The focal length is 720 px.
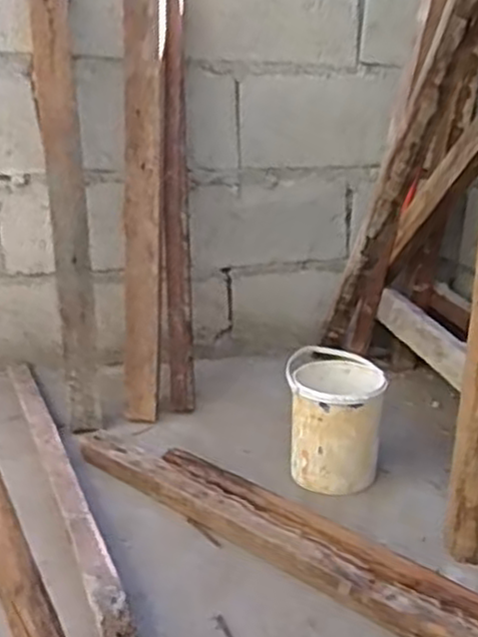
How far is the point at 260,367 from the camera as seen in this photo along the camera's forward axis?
1895 mm

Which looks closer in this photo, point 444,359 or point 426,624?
point 426,624

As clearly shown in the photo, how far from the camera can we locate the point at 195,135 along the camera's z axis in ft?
5.931

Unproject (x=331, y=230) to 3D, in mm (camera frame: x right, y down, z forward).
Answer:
(244, -215, 1932)

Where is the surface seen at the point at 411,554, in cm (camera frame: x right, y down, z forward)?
(28.7, 39.3, 113.7)

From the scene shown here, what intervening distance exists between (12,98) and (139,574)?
3.657 ft

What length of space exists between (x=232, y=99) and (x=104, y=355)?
2.239ft

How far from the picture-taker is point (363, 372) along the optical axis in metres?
1.368

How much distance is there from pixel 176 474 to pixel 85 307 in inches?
17.81

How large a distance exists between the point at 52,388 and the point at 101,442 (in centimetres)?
47.6

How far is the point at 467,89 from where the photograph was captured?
167.5 centimetres

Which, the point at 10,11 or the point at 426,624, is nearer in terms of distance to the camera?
the point at 426,624

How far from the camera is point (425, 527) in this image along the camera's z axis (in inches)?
47.47

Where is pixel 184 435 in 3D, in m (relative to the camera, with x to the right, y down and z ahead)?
(-0.111, 0.247, 1.500)

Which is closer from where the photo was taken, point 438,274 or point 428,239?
point 428,239

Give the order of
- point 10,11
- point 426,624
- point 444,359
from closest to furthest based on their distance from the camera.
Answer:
point 426,624
point 444,359
point 10,11

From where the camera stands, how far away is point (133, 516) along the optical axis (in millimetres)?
1265

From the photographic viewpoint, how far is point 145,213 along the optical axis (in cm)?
159.6

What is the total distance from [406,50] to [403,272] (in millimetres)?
502

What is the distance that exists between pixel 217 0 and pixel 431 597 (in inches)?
53.49

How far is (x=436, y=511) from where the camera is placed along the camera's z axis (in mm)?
1245

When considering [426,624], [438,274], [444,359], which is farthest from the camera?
[438,274]

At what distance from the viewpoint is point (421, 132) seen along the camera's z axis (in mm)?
1177
